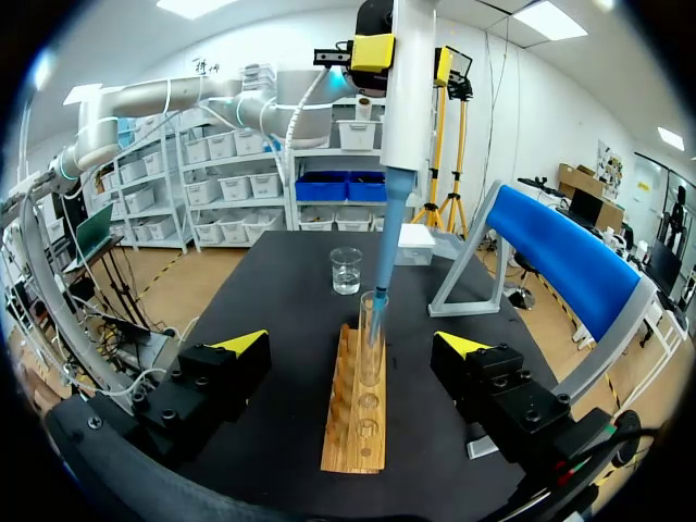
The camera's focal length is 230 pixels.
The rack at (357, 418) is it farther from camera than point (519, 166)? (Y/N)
N
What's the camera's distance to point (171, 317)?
about 1.31 metres
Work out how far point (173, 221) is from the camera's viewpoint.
about 2.30 metres
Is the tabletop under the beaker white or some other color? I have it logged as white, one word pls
Black
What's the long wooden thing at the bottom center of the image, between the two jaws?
A wooden test tube rack
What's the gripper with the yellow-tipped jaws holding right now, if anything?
Nothing, the jaws are open
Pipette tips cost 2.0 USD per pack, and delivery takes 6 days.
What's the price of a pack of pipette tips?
A pack of pipette tips costs 2.0 USD.
